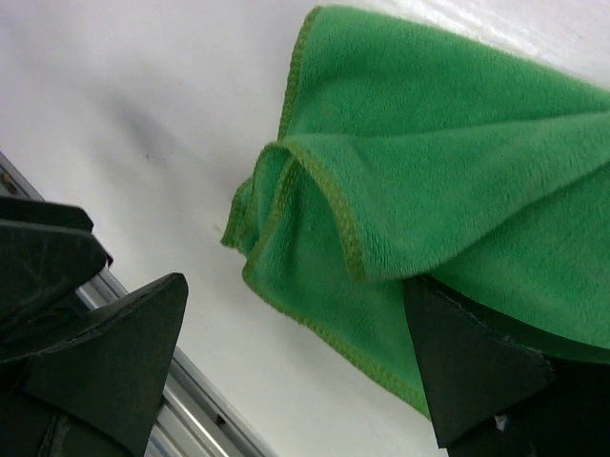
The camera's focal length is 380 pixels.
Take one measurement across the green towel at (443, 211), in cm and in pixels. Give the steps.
Real span ≈ 14.0 cm
Edges: (381, 385), (501, 52)
Span in the image = √((501 - 381)² + (385 - 52)²) = 354 px
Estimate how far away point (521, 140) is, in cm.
11.4
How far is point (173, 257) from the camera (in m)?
0.25
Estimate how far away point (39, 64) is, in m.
0.28
